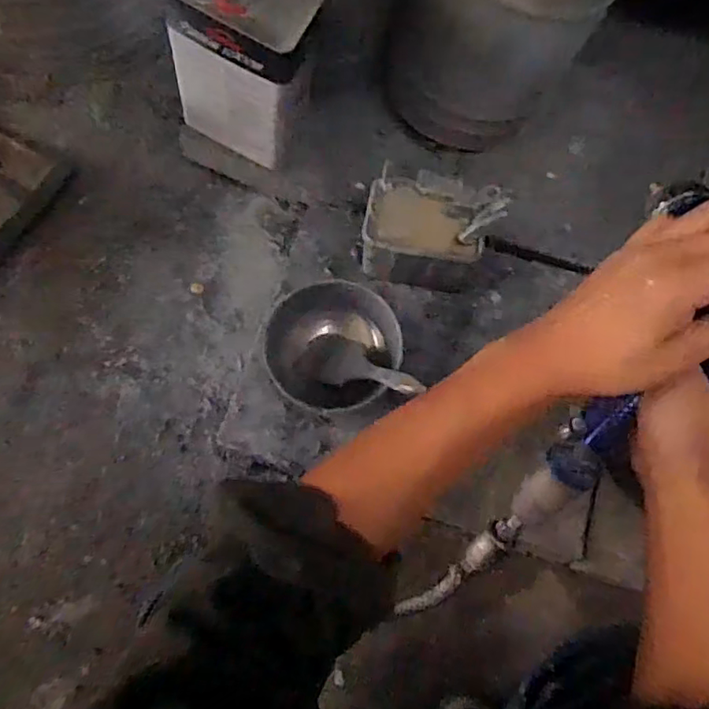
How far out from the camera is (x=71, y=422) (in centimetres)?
78.4

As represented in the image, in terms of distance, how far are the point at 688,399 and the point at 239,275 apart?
66.9 centimetres

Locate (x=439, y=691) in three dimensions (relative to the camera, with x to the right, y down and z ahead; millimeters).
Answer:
(105, 416, 696)

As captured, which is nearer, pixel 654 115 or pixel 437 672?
pixel 437 672

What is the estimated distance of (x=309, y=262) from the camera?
32.08 inches

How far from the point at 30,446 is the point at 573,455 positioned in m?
0.719

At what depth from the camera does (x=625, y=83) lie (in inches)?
33.84

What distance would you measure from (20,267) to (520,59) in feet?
2.596

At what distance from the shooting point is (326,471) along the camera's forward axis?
315 millimetres

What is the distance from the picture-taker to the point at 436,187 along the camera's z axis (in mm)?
727

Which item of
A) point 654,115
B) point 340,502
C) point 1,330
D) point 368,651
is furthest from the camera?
point 654,115

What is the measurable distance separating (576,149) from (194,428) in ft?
2.355

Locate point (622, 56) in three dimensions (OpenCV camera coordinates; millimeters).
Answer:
(398, -444, 842)

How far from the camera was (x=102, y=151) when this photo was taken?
2.898ft

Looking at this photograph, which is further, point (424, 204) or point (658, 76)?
point (658, 76)

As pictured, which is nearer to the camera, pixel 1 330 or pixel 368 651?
pixel 368 651

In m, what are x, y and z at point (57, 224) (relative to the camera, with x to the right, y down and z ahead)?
(-0.462, -0.202, 0.847)

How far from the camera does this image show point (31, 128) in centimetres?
84.9

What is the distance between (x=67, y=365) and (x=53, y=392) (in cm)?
4.4

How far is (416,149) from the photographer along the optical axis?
892 mm

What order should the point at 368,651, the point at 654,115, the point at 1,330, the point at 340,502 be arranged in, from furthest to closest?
1. the point at 654,115
2. the point at 1,330
3. the point at 368,651
4. the point at 340,502

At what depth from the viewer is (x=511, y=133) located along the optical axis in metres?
0.847

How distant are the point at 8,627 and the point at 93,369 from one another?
1.124 feet
